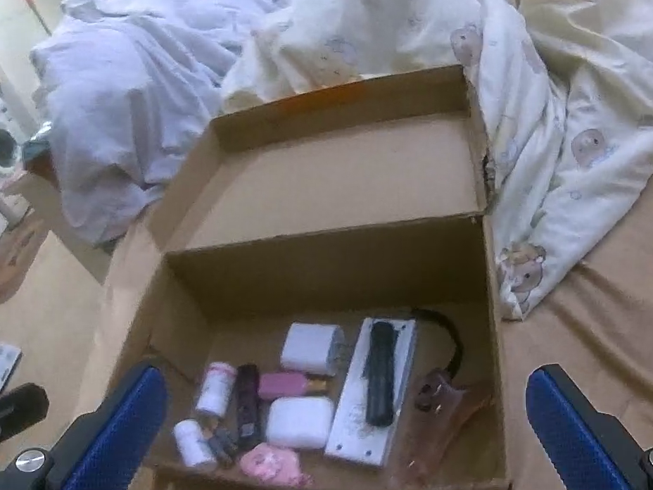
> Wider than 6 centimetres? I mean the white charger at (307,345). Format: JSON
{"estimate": false}
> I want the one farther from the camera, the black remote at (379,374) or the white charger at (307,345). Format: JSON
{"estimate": "white charger"}
